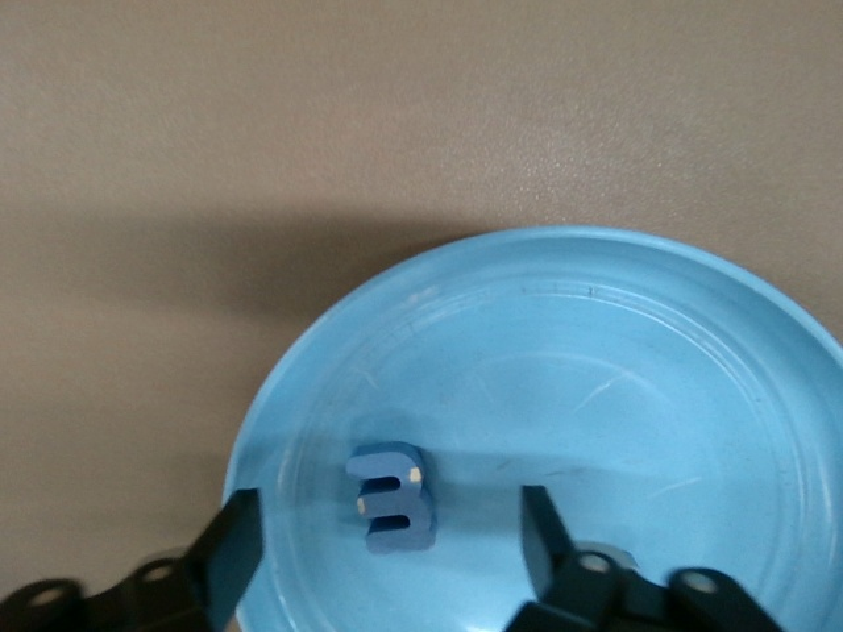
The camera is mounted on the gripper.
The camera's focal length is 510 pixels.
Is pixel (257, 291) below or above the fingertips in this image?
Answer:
above
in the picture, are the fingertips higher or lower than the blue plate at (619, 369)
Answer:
lower
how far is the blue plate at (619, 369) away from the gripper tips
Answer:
84mm
